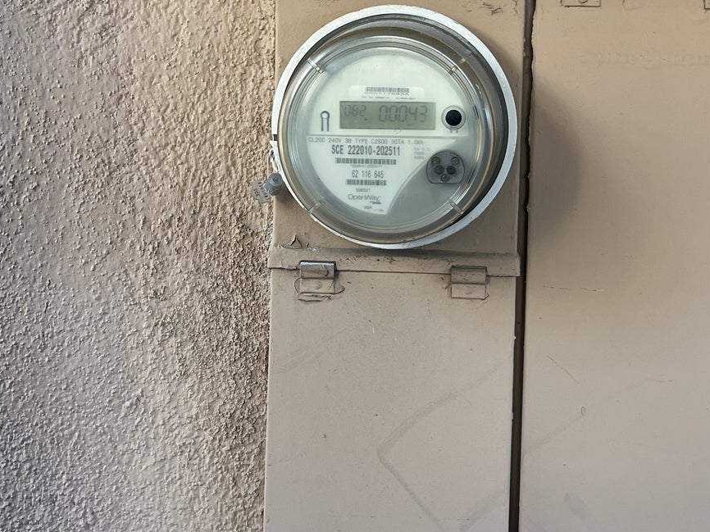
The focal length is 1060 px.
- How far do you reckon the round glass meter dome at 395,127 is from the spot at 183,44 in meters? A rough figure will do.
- Around 0.21 m.
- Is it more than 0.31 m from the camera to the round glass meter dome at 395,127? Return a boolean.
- True
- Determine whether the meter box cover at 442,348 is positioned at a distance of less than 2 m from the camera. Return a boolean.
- True
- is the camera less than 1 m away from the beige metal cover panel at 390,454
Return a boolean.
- True
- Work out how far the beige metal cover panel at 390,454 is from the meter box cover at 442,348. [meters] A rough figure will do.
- Around 0.09 m.
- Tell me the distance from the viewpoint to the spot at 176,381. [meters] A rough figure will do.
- Around 0.85 m.
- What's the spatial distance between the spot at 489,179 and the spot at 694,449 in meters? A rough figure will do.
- Around 0.26 m.
